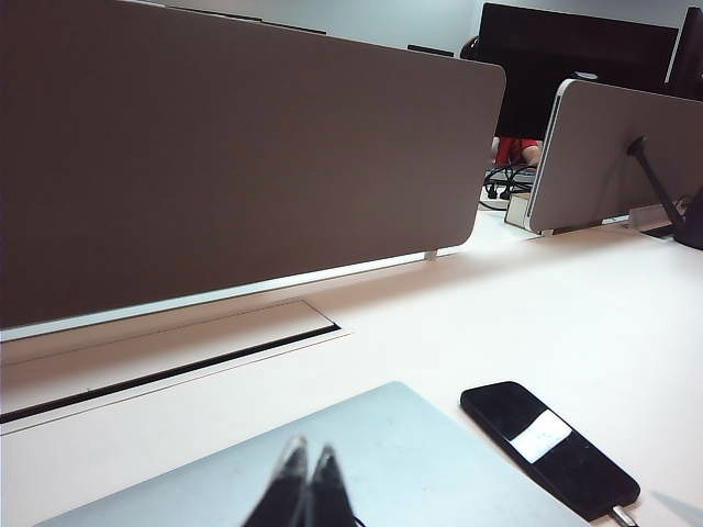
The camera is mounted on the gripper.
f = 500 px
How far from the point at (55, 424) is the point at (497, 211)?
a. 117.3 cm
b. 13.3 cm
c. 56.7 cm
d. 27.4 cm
a. 117.3 cm
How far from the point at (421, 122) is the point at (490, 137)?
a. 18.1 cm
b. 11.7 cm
a. 18.1 cm
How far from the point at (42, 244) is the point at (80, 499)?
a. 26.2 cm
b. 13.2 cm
a. 26.2 cm
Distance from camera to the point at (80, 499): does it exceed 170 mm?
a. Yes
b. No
a. Yes
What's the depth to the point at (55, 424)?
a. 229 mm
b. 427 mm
b. 427 mm
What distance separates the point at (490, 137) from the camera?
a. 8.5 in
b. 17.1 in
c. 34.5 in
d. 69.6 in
c. 34.5 in
